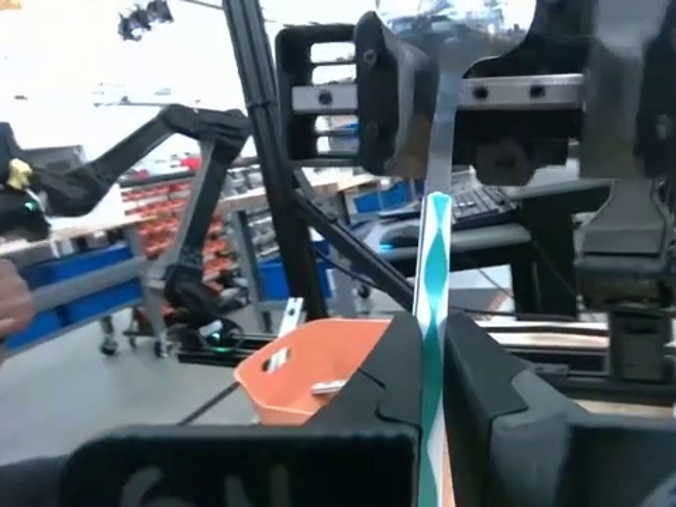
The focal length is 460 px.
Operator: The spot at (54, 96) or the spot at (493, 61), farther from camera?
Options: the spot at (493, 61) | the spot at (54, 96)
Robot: the spot at (54, 96)
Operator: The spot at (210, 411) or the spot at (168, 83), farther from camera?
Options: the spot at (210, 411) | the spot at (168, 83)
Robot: the spot at (168, 83)
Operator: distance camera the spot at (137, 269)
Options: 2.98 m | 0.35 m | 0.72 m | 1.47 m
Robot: 2.98 m
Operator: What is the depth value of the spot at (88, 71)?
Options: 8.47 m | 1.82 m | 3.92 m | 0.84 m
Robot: 3.92 m
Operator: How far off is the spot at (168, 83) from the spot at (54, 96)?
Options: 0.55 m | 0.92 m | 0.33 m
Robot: 0.92 m
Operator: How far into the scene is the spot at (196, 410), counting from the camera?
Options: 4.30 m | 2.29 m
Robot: 2.29 m
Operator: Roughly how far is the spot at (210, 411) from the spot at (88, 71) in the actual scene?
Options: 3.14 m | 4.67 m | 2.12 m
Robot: 3.14 m
